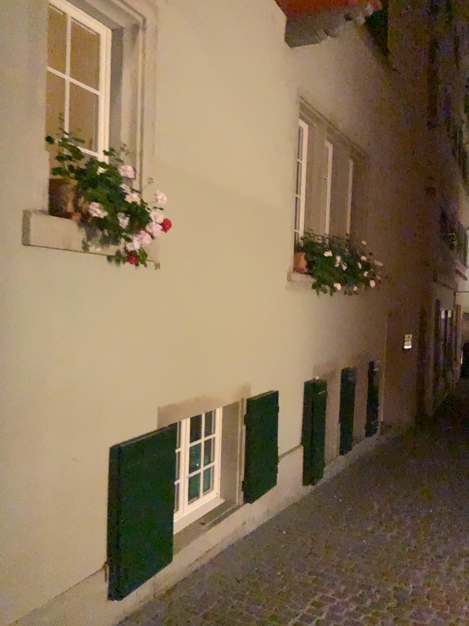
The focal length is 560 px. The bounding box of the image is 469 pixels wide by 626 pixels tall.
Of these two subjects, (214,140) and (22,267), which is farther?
(214,140)

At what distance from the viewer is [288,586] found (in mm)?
3585

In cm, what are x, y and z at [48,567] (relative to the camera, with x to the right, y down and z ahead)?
(-87, 119, 266)

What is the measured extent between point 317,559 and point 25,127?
335 cm

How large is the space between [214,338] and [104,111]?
1712 mm

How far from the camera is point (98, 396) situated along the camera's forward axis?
2952mm

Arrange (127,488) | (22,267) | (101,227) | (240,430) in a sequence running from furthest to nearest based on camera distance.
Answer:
(240,430)
(127,488)
(101,227)
(22,267)

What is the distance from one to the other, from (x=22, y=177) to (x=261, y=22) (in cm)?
286

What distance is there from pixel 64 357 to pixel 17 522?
75cm

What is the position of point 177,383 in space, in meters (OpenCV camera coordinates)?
(-0.37, 0.46, 3.67)

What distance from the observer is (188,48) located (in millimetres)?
3530

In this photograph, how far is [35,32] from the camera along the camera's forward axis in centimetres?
246

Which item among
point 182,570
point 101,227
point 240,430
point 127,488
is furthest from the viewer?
point 240,430

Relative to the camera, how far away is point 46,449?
262 cm

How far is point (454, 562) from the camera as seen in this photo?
408 cm

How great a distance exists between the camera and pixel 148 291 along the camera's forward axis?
131 inches

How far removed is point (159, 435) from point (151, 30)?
232 centimetres

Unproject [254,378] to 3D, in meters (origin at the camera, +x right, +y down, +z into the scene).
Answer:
(0.16, 0.54, 4.64)

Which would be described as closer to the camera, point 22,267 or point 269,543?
point 22,267

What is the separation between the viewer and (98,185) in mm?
2551

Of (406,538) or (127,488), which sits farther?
(406,538)

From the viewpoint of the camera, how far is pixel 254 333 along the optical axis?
4.59 m

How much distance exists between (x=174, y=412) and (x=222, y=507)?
1.26m
